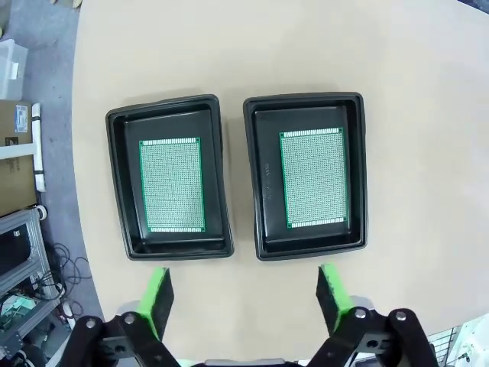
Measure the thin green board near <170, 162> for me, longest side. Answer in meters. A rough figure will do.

0.12 m

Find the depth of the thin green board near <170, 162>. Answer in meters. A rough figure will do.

0.33 m

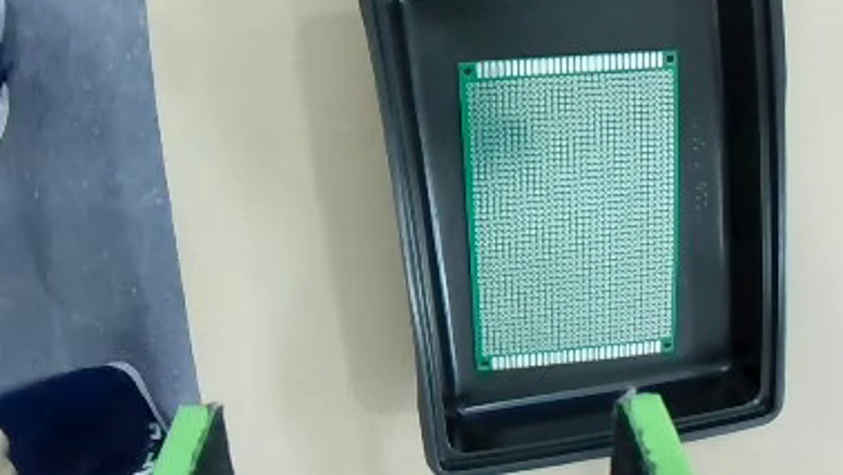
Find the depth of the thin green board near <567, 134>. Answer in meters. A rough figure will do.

0.28 m

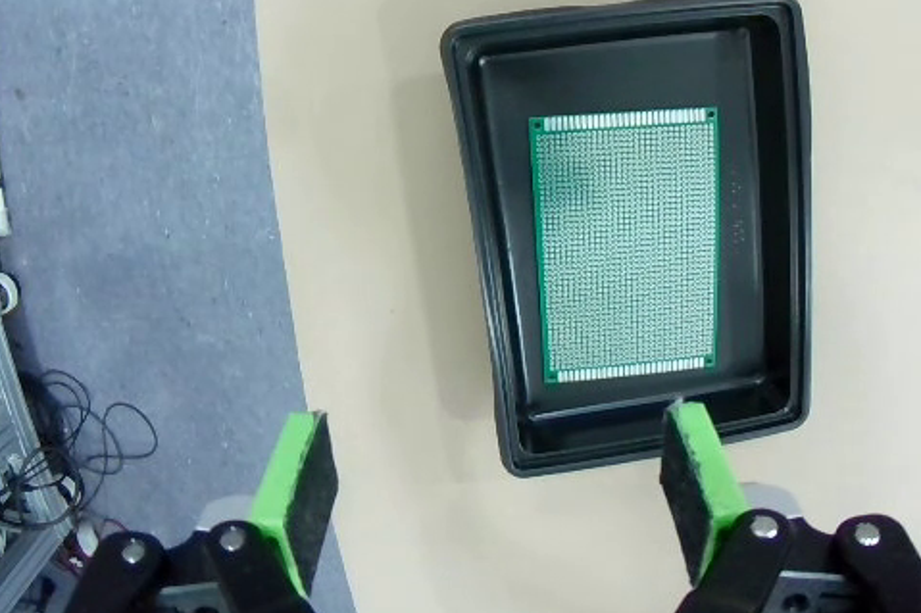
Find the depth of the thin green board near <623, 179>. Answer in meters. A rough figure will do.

0.28 m

